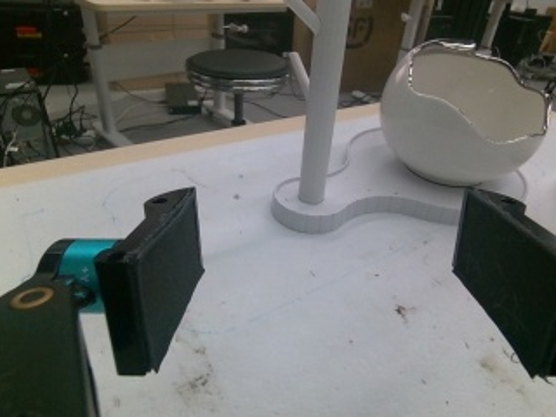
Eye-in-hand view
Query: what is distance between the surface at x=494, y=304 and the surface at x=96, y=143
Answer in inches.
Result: Approx. 73.9 in
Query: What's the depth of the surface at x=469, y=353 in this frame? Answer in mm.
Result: Approx. 198 mm
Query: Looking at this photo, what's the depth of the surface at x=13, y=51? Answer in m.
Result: Approx. 2.208 m
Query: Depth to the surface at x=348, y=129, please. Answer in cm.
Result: Approx. 42.8 cm
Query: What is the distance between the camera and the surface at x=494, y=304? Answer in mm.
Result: Approx. 89 mm
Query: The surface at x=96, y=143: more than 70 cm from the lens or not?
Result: Yes
